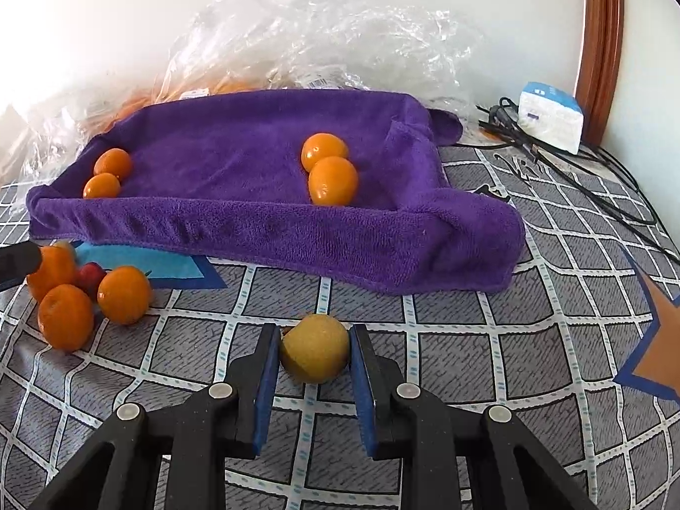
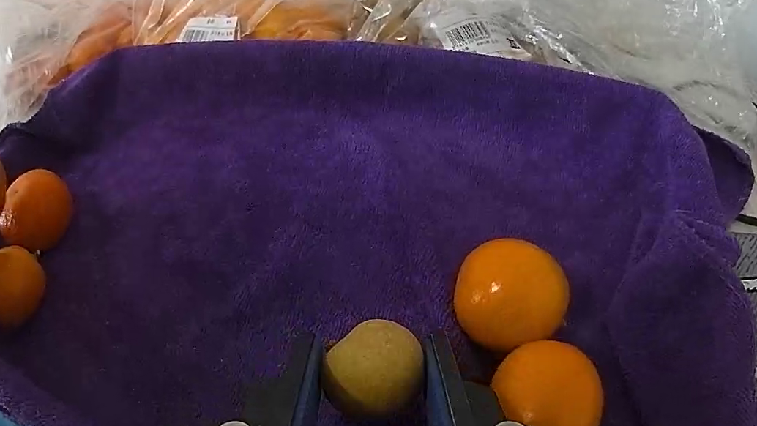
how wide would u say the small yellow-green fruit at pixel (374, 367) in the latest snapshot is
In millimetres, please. ~27 millimetres
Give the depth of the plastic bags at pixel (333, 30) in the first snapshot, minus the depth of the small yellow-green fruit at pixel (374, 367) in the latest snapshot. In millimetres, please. 215 millimetres
